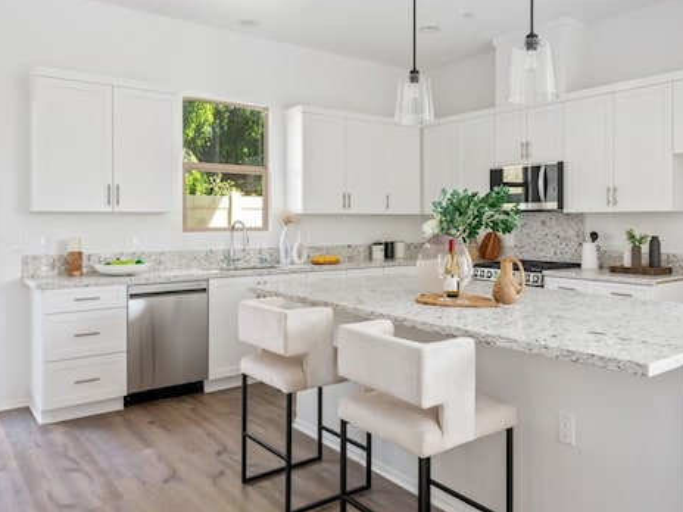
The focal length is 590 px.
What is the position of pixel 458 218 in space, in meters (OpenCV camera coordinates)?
(0.56, -0.18, 2.81)

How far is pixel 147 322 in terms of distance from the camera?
14.0ft

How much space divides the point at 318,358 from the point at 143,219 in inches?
108

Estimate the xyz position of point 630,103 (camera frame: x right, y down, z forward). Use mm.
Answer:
(2150, -1133, 4272)

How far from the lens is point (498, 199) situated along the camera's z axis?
9.00 ft

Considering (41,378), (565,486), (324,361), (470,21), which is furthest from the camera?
(470,21)

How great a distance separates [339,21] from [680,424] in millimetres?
4138

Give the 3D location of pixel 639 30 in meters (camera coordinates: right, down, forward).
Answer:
(2.37, -1.80, 4.56)

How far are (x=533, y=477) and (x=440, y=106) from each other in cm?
487

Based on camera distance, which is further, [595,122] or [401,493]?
[595,122]

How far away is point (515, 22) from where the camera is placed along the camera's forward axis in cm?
487

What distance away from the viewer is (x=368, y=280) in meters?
3.65

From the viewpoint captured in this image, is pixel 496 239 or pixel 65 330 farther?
pixel 496 239

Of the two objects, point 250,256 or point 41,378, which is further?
point 250,256

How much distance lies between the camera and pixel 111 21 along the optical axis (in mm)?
4636

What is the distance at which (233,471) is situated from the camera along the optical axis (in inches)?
122

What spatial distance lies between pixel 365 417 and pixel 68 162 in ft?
10.4

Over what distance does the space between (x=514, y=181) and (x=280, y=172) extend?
84.3 inches

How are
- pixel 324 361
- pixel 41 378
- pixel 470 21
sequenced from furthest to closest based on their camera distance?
pixel 470 21 → pixel 41 378 → pixel 324 361

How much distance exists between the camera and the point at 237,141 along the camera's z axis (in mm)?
5376

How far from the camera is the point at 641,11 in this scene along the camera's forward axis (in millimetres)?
4539

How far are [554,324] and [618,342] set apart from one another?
0.34 meters

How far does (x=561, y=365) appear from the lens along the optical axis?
6.93 ft
